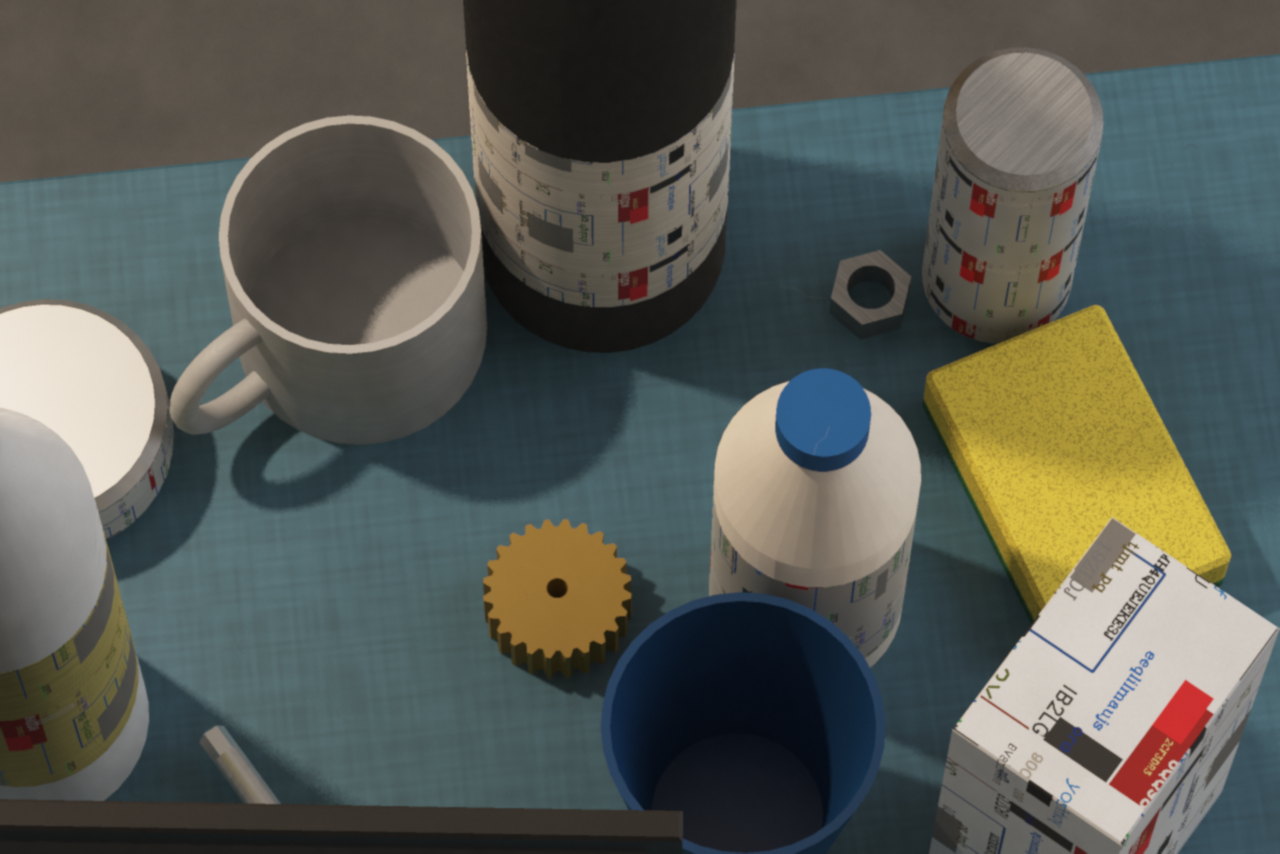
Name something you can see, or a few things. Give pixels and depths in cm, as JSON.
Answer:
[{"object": "cup", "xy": [745, 725], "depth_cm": 167.4}, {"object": "sponge", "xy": [1066, 454], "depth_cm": 169.5}]

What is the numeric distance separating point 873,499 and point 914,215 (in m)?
0.211

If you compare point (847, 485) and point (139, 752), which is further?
point (139, 752)

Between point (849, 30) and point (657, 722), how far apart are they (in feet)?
3.149

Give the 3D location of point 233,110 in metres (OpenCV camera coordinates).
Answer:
(-0.209, -0.163, 2.530)

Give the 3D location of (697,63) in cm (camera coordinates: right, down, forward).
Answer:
(1.8, -11.5, 155.7)

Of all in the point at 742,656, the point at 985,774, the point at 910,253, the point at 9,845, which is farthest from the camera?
the point at 910,253

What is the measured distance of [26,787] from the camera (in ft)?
5.362

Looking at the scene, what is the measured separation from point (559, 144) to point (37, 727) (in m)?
0.252

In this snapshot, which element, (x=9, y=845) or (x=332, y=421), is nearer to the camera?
(x=9, y=845)

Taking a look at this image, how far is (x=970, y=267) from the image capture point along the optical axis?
168.3cm

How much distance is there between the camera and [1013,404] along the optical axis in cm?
170.2

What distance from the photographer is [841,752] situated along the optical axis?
1634mm

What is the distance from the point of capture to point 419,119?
2528 mm

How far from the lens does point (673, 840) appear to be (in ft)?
3.977

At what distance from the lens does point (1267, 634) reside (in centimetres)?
152.4

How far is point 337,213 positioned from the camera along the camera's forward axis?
1747mm

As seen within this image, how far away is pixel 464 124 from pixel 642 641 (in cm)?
96.4
